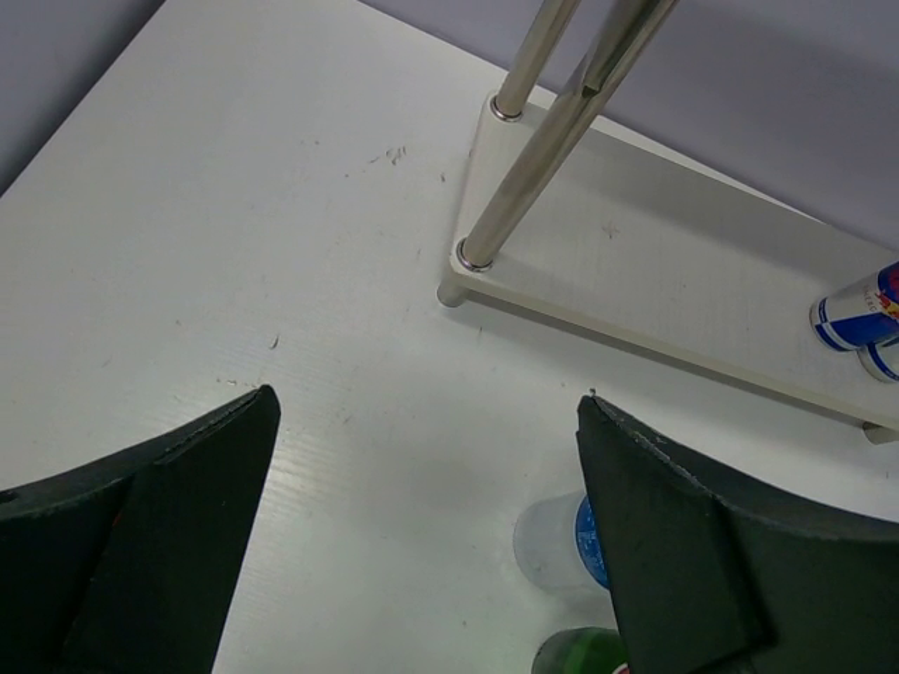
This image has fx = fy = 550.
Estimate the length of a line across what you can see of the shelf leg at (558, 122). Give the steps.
Real size: about 2.1 cm
Edge pixels: (547, 115), (579, 137)
Size in the image = sqrt((579 - 547)^2 + (137 - 115)^2) = 39 px
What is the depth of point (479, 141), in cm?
46.0
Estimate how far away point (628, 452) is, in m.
0.108
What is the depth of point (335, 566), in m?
0.368
